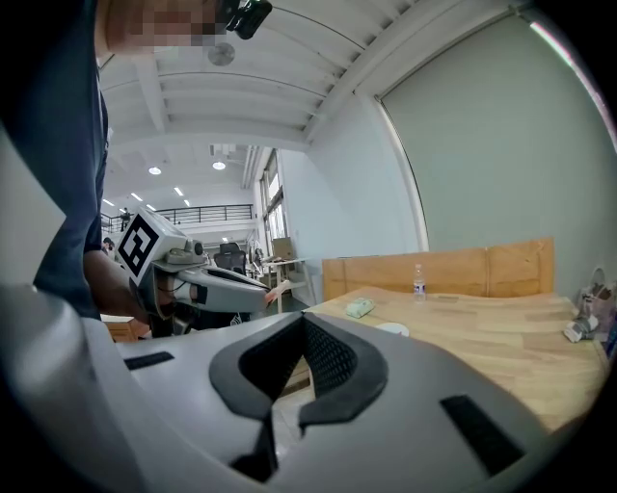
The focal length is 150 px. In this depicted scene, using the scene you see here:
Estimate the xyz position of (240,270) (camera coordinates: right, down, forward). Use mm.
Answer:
(-1143, 463, 2303)

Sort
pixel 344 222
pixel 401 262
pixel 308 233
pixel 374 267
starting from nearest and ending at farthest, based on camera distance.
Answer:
1. pixel 401 262
2. pixel 374 267
3. pixel 344 222
4. pixel 308 233

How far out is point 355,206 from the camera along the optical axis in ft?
4.91

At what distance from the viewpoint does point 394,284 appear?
3.497ft

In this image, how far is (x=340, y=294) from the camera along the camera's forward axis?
5.450 feet

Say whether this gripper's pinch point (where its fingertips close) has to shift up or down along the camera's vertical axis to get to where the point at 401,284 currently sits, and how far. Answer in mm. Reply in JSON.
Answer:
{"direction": "down", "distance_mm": 278}

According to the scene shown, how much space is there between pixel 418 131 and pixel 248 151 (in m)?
6.33

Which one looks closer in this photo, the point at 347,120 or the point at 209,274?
the point at 209,274

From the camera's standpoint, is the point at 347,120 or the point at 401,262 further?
the point at 347,120

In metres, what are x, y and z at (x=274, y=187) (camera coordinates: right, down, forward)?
(-1.313, -2.136, 5.331)

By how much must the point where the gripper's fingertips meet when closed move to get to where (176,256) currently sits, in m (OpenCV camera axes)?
(-0.146, -0.037, 0.029)

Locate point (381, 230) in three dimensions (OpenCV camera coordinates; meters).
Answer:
(0.656, -0.109, 1.231)

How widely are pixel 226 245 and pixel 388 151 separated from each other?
2.54 m

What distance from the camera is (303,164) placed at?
2.42 meters

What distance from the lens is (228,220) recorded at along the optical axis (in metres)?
6.67

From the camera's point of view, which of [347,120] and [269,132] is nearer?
[347,120]

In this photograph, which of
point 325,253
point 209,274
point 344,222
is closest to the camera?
point 209,274

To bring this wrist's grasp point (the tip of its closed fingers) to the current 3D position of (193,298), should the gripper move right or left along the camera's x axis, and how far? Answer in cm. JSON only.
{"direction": "left", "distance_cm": 12.1}

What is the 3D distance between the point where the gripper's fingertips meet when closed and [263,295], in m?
0.07

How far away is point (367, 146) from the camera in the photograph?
122.9cm

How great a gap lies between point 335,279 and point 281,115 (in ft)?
7.96

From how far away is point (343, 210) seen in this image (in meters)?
1.66

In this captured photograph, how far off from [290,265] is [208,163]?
652.6cm

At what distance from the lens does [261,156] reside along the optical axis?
5430mm

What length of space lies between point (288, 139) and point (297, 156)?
26.34 inches

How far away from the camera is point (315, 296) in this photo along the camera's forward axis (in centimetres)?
208.1

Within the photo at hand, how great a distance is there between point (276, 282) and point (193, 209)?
21.028ft
